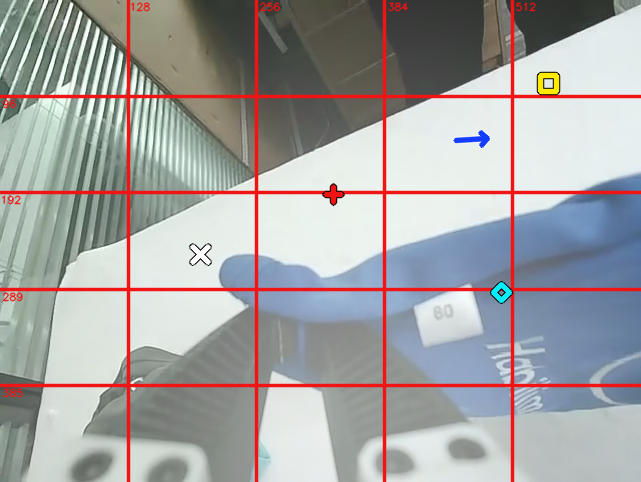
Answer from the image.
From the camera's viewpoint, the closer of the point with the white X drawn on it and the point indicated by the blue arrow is the point indicated by the blue arrow.
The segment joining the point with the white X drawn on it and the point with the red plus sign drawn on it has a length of 183 mm.
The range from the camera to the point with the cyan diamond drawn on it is 133 mm.
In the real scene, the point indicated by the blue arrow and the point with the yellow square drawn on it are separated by 81 mm, point to point.
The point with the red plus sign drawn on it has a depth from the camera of 511 mm.
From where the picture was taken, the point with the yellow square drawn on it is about 457 mm away.
